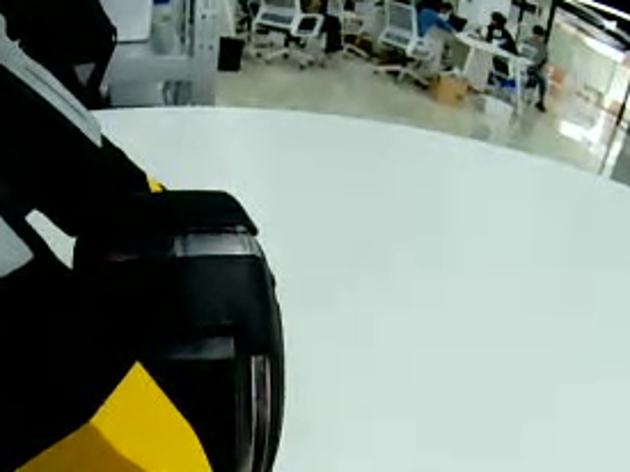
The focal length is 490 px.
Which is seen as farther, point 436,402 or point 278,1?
point 278,1

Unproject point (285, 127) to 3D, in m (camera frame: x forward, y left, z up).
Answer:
(0.451, 0.024, 0.103)

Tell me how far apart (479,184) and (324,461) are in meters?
0.346

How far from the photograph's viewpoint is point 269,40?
4.049 metres

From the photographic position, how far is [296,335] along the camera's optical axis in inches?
8.15

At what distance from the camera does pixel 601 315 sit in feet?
0.987

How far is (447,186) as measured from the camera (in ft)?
1.331

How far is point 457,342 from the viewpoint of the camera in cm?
23.0

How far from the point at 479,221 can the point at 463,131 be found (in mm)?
3315

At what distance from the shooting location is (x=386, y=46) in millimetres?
4383

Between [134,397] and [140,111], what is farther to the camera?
[140,111]

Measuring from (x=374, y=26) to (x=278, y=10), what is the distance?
102.5 centimetres

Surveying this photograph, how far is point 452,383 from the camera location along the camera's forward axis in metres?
0.205

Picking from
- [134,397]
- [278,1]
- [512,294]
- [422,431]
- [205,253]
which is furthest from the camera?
[278,1]

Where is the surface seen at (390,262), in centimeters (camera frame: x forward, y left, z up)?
(27.7, -4.3, -1.4)

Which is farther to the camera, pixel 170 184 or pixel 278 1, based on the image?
pixel 278 1

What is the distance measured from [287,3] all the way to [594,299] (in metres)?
4.200

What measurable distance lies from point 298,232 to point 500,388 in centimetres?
13.9

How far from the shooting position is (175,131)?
15.90 inches

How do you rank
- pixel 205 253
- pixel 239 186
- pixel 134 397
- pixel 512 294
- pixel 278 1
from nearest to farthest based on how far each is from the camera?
pixel 134 397
pixel 205 253
pixel 512 294
pixel 239 186
pixel 278 1

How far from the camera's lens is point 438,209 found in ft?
1.177

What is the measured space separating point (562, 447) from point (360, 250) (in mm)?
152

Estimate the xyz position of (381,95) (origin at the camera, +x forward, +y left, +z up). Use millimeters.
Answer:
(3788, -566, 1136)
